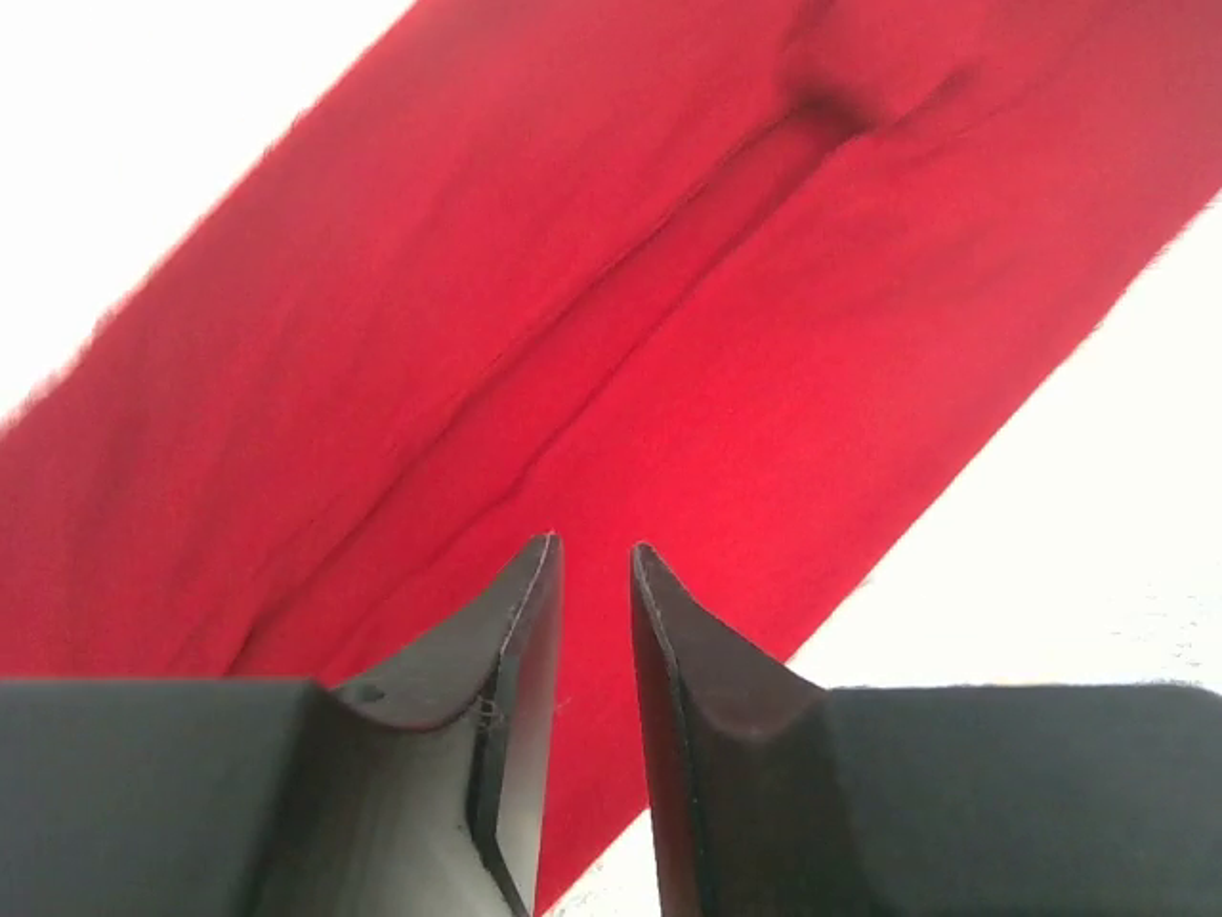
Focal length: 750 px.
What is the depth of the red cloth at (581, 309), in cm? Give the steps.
Physical size ≈ 24.9 cm
Edges: (339, 84), (864, 572)
Apparent size = sqrt((864 - 339)^2 + (572 - 84)^2) = 717 px
Depth = focal length * physical size / apparent size = 750 * 24.9 / 717 = 26.0 cm
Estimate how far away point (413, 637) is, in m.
0.261
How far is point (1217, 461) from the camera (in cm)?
28.5
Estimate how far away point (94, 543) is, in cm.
24.7
